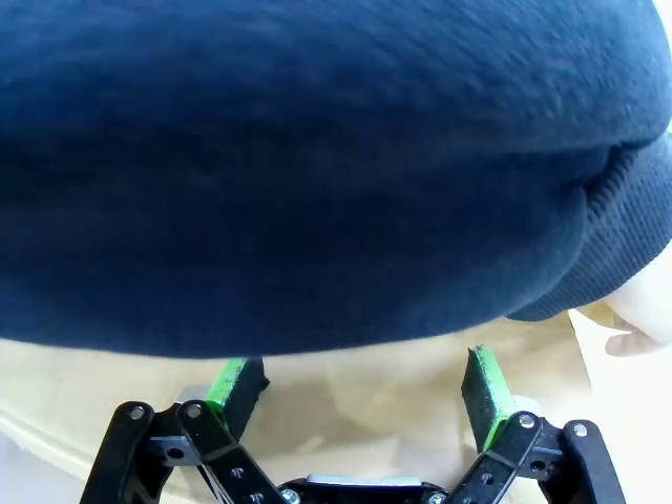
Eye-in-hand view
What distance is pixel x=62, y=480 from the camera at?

Around 0.178 m

